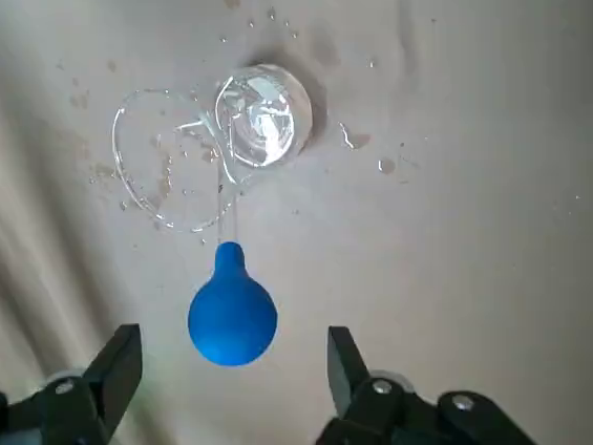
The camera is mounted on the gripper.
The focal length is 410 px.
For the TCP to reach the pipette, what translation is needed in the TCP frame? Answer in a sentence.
Getting the fingertips onto the pipette requires moving 0mm to the left, 14mm up and 11mm back.
